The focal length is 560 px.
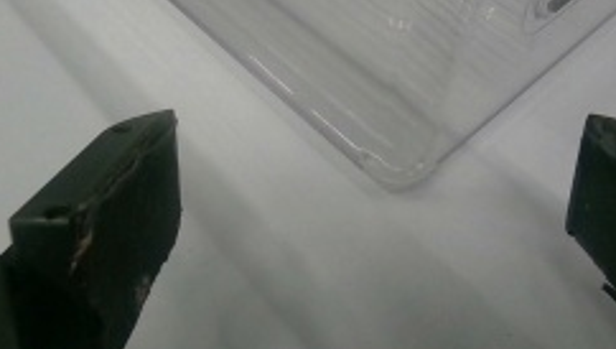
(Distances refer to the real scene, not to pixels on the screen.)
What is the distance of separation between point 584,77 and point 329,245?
9.6 centimetres

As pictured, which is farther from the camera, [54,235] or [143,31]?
[143,31]

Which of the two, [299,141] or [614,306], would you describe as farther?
[299,141]

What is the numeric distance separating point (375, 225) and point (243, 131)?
4.4 centimetres

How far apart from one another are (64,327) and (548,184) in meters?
0.117

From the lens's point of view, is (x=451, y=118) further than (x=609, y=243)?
Yes

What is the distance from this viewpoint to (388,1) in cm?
18.1

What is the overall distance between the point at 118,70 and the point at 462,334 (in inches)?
4.55

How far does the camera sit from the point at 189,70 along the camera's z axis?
16.0 centimetres

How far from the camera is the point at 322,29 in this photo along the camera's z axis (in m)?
0.172

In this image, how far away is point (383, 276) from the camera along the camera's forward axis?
0.126 m

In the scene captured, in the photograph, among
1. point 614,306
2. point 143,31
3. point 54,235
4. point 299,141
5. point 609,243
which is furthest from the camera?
point 143,31

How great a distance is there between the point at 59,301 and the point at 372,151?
0.093 m

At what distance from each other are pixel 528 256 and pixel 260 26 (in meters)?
0.102

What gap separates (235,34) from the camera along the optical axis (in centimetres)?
16.9

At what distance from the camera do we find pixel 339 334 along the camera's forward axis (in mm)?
119

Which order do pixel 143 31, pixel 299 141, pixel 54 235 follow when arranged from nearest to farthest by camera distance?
pixel 54 235, pixel 299 141, pixel 143 31

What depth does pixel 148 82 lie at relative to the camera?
0.157m

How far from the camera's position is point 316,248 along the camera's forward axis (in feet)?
0.425

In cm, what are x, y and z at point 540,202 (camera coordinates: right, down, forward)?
(5.8, 0.7, 13.8)

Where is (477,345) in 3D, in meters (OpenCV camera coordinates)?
(0.035, 0.035, 0.118)

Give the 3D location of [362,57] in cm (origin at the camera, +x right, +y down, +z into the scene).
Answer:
(1.7, -3.6, 16.5)

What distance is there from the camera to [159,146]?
8.4cm
